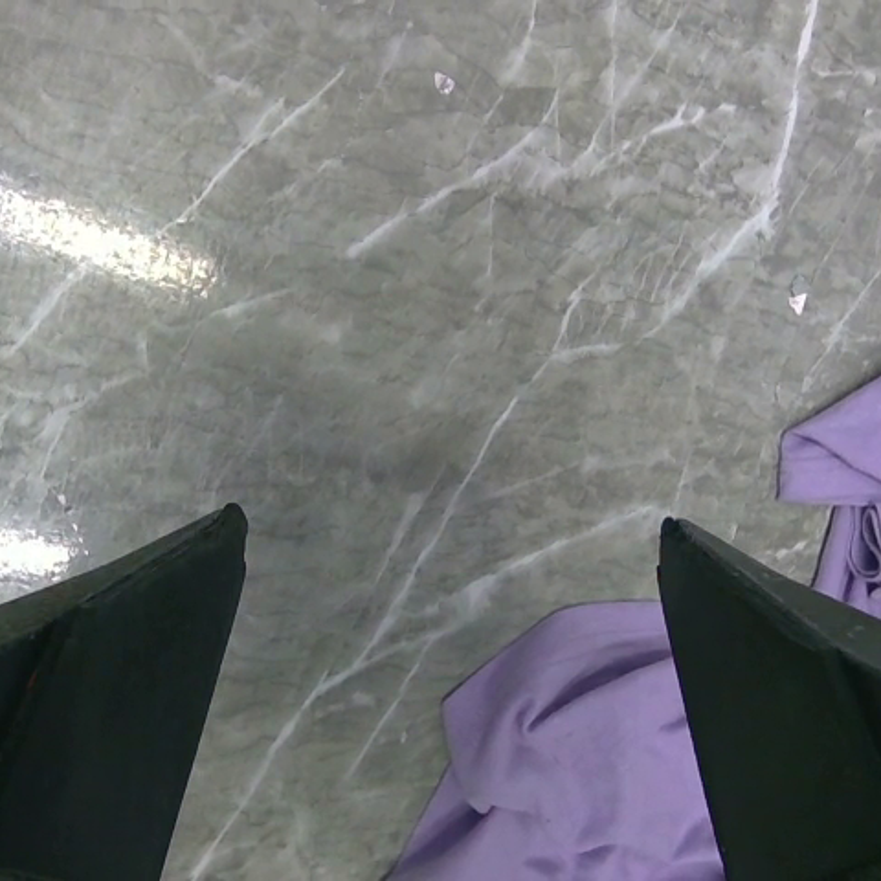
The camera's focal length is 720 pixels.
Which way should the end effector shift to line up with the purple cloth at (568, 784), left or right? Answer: right
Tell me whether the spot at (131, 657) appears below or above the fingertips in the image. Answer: below
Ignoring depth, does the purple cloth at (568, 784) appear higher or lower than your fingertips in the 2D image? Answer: lower
